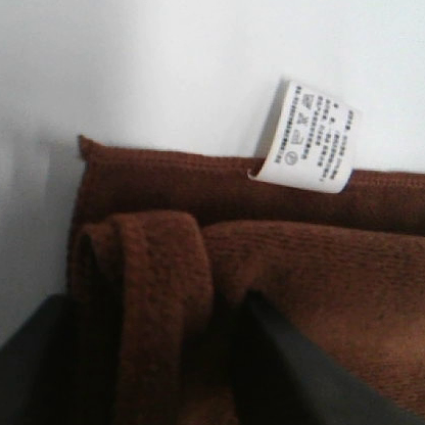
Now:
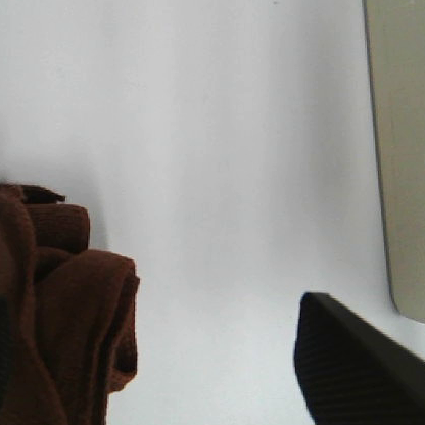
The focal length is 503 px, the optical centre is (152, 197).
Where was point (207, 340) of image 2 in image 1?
out of view
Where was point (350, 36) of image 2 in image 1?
out of view
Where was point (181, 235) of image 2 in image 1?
out of view
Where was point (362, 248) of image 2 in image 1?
out of view
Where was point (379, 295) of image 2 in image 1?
out of view
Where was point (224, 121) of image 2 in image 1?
out of view
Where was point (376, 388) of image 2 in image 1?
on the gripper
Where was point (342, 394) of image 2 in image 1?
on the gripper
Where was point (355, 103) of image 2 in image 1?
out of view
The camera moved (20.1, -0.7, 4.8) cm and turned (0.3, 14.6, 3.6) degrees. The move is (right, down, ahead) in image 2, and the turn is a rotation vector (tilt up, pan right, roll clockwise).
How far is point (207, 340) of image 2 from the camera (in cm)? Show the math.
In image 1: out of view, so can't triangulate
Depth ≈ 28.5 cm
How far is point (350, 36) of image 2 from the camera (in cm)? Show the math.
In image 1: out of view, so can't triangulate
Depth ≈ 36.4 cm
